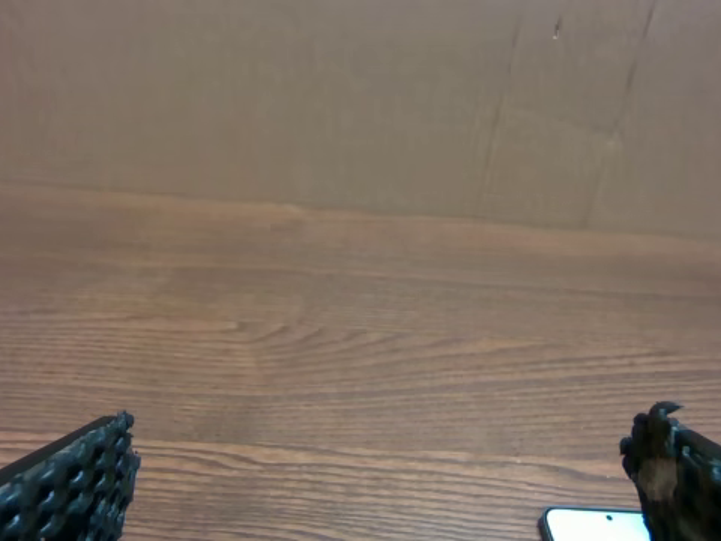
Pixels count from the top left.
Q1. Which object has the greater depth, the spot at 631,83 or the spot at 585,493?
A1. The spot at 631,83.

Q2. I want to know how far the spot at 80,188 is from the camera.
A2. About 60.5 centimeters.

Q3. In this picture, how far from the camera is the spot at 364,371?
A3. About 36.2 centimeters.

Q4. Please verify whether the lens is less than 98 centimeters from the spot at 568,134.
A4. Yes.

Q5. At what distance from the camera does the spot at 132,125 appear?
A5. About 57.8 centimeters.

